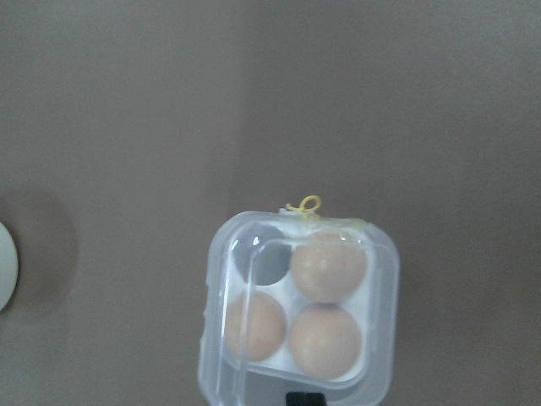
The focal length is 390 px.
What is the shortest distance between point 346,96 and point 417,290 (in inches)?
5.57

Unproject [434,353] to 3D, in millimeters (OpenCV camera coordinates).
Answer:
(106, 98, 253)

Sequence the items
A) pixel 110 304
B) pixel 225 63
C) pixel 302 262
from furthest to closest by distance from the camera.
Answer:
pixel 110 304 > pixel 225 63 > pixel 302 262

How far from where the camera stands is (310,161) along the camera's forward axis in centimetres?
28.3

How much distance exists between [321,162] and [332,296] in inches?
3.99

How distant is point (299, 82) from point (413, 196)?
116 mm

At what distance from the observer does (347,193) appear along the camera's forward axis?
27.5 cm

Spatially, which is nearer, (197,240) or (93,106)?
(197,240)

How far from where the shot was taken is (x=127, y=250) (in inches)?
12.76

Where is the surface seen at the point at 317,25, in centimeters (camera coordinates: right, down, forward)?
(3.4, -12.9, 28.6)

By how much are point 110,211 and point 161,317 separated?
0.099 m

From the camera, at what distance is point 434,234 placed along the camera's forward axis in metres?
0.257

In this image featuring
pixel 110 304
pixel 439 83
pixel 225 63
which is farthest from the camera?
pixel 110 304

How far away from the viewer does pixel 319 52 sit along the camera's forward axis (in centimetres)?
28.5

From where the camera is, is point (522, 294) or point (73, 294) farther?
point (73, 294)

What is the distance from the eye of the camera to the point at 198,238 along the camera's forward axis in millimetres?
306

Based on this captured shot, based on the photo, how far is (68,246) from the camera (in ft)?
1.119

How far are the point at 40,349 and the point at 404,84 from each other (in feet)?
1.222

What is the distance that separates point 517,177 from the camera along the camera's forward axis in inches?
9.64

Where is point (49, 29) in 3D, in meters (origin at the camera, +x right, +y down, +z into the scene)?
(-0.204, -0.159, 0.358)

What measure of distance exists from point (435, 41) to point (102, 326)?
33.6 cm

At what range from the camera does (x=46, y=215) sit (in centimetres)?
35.0

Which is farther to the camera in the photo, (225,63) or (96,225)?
(96,225)
